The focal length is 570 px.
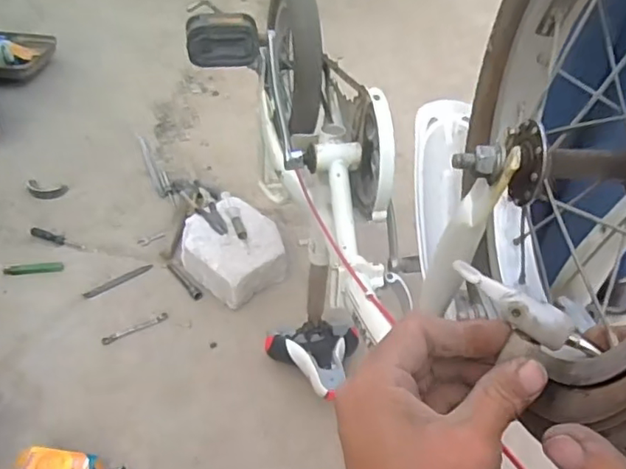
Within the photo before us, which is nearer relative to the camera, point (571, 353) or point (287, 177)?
point (571, 353)

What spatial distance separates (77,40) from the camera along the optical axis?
84.32 inches

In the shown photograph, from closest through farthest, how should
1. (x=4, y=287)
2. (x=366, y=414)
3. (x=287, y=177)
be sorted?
(x=366, y=414) → (x=287, y=177) → (x=4, y=287)

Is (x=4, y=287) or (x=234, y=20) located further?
(x=4, y=287)

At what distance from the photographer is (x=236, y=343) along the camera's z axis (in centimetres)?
113.7

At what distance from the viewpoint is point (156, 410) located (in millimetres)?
1032

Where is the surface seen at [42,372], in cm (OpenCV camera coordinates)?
(-50.1, 25.7, 102.0)

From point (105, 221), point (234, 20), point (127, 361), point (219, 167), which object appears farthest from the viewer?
point (219, 167)

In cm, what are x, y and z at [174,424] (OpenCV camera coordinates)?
(-25.6, 35.0, 101.1)

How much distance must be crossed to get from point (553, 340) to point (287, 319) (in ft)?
3.04

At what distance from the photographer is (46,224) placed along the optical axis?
4.502ft

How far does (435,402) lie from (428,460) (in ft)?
0.26

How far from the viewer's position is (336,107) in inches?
42.92

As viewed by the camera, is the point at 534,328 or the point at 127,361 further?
the point at 127,361

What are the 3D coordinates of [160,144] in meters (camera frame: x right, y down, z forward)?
(-0.455, -0.262, 1.729)

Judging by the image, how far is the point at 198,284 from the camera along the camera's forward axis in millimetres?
1253

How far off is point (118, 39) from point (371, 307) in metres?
1.88

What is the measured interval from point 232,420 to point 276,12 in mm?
767

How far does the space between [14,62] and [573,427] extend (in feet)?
6.98

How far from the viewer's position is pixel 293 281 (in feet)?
4.20

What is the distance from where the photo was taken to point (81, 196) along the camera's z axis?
4.854 ft

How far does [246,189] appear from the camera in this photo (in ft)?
5.14

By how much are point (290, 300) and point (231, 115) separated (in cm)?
89.3
